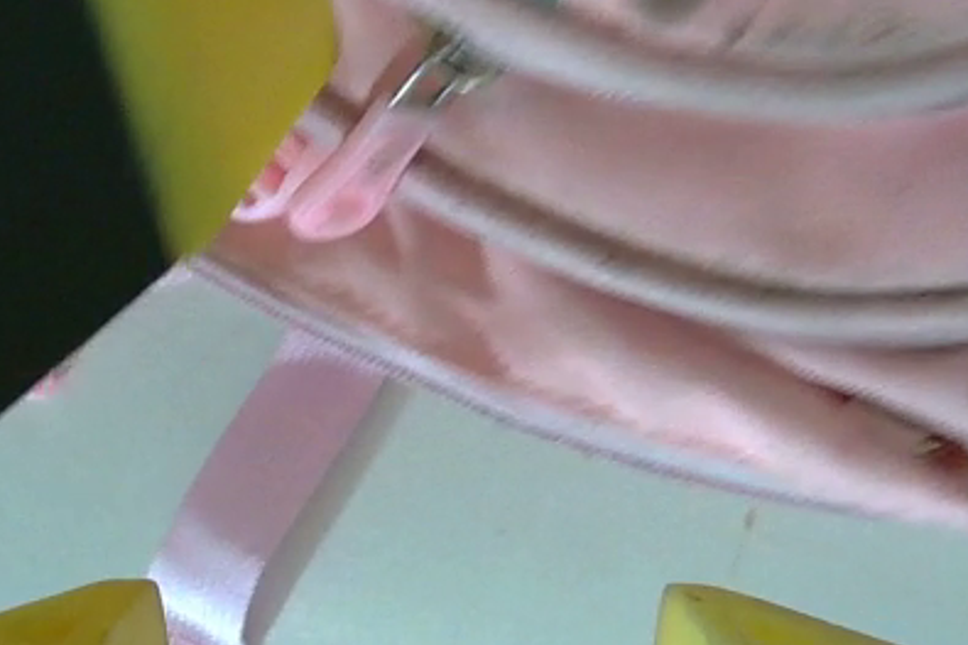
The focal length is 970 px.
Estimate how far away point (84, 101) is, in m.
0.08
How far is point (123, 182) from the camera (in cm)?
8.1
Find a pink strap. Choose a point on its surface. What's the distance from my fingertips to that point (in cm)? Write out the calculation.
Where the fingertips would meet: pixel (411, 631), depth ≈ 9.4 cm
Pink strap: pixel (280, 447), depth ≈ 22.0 cm
Forward = object depth - fingertip depth = 22.0 - 9.4 = 12.6 cm
Right of the fingertips ≈ -2.8 cm
Down from the fingertips ≈ 0.3 cm
Straight-line distance = √(forward² + right² + down²) = √(12.6² + (-2.8)² + 0.3²) = 12.9 cm
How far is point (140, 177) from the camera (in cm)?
8.2
